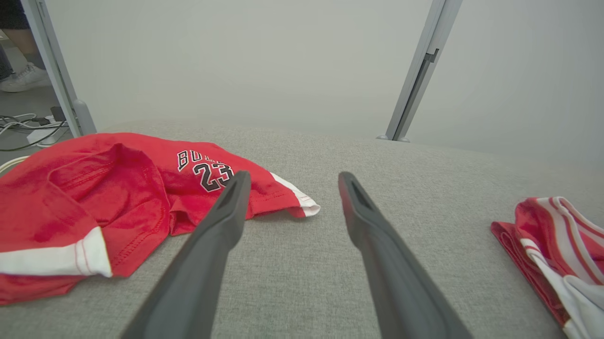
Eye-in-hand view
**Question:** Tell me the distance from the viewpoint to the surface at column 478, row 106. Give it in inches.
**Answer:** 25.9 in from the camera.

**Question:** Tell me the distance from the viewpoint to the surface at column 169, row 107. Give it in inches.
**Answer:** 27.7 in from the camera.

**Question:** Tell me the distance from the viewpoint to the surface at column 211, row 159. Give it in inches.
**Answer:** 9.6 in from the camera.

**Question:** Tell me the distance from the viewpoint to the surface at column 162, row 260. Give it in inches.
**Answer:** 7.2 in from the camera.

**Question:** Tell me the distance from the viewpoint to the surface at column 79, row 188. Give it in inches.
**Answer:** 7.4 in from the camera.

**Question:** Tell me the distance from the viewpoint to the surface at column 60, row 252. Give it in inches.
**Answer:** 5.8 in from the camera.

